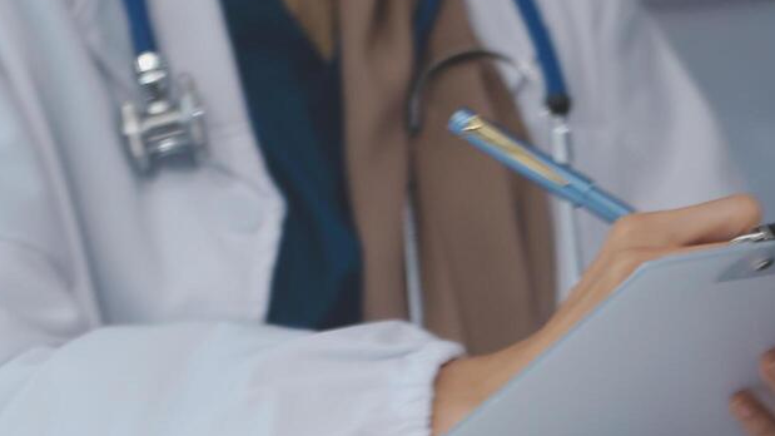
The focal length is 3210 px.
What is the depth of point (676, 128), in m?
2.080
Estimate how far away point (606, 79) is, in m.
2.079
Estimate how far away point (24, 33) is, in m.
1.752
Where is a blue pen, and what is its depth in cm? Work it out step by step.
Location: (537, 166)
Edge pixels: (453, 118), (626, 214)
Span in the image = sqrt((626 - 453)**2 + (214 - 118)**2) = 198 px
Actual span ~ 9.9 cm
Depth = focal length * actual span / span in the image = 3210 * 9.9 / 198 = 160.5 cm
